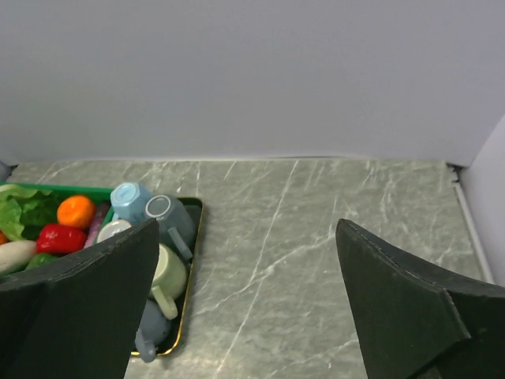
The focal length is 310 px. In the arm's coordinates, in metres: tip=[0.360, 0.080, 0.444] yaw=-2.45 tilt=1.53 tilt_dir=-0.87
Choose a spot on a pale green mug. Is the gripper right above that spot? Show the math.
Pale green mug: pixel (170, 274)
Where the gripper would land: (297, 365)
Offset right in the picture ≈ -0.203 m
Offset up in the picture ≈ 0.128 m
Picture right, in the arm's axes = (cos(yaw), sin(yaw)) = (cos(-2.45), sin(-2.45)) = (-0.770, -0.638)
Picture up, in the arm's axes = (-sin(yaw), cos(yaw)) = (0.638, -0.770)
Move = offset right * picture right + offset up * picture up = -0.203 * (-0.770, -0.638) + 0.128 * (0.638, -0.770) = (0.238, 0.031) m
Goal = tip + move = (0.360, 0.080) + (0.238, 0.031) = (0.598, 0.111) m
Length of the move = sqrt(0.238^2 + 0.031^2) = 0.240 m
Lined up (within 0.02 m)? 0.240 >= 0.02, so no
